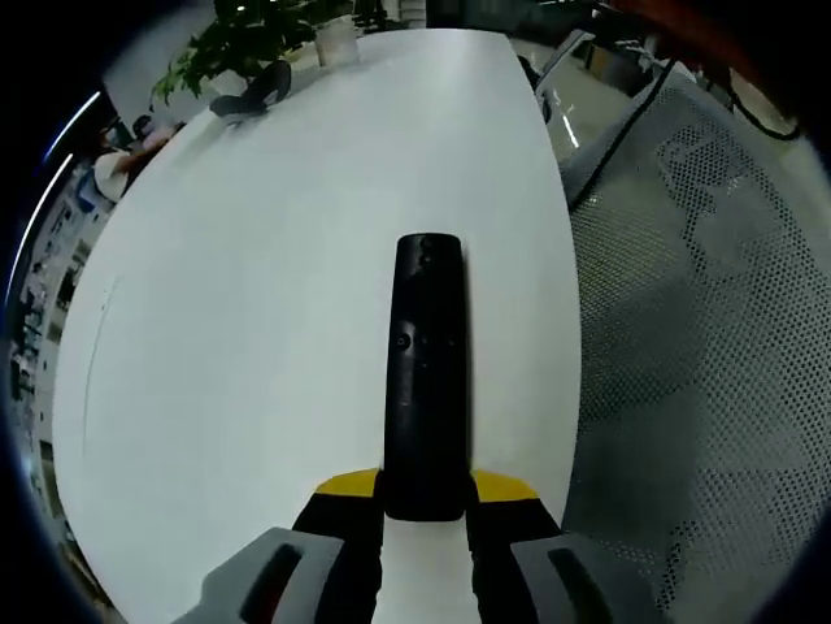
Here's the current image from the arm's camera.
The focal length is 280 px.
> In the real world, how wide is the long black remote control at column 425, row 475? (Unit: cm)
Around 4 centimeters
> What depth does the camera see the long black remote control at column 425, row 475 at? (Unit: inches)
Around 4 inches
